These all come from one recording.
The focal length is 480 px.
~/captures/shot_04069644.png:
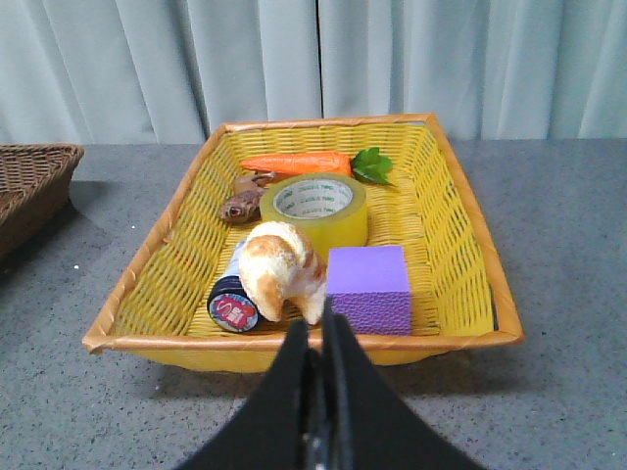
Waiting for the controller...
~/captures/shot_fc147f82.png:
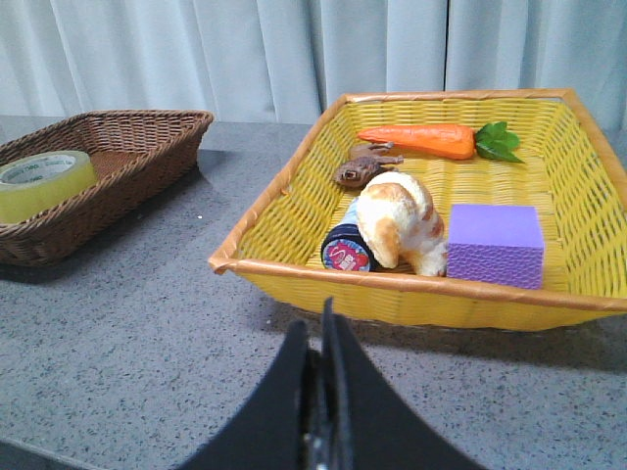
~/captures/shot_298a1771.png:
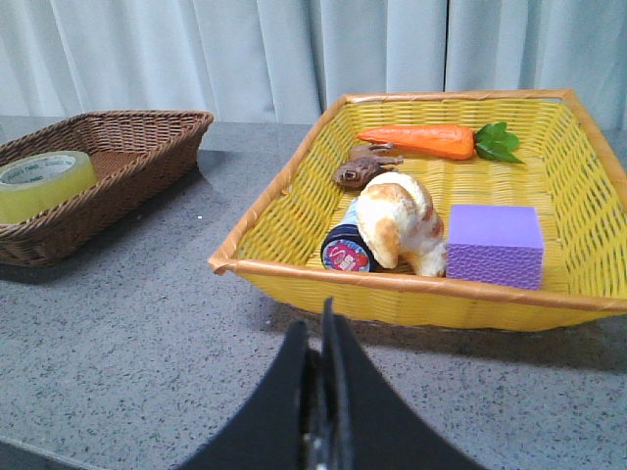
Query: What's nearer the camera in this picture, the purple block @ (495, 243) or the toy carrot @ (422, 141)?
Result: the purple block
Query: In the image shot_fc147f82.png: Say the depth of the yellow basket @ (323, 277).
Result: 12 inches
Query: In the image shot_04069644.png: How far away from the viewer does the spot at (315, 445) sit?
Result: 4 inches
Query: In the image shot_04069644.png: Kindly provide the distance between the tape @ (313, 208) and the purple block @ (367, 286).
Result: 8 inches
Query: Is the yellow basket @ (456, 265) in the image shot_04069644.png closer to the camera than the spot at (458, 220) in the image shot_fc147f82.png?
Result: no
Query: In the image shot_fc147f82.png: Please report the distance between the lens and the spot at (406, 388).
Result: 12 inches
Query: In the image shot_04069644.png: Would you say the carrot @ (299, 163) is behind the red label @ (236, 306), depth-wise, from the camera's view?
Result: yes
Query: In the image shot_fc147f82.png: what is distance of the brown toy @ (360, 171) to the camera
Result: 21 inches
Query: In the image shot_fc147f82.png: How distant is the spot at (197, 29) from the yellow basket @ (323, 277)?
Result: 25 inches
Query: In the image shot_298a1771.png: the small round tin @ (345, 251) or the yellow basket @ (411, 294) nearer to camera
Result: the yellow basket
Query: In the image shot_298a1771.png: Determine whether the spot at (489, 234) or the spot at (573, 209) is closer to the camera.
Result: the spot at (489, 234)
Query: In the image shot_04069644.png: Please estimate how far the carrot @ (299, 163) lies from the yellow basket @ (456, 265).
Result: 10 inches
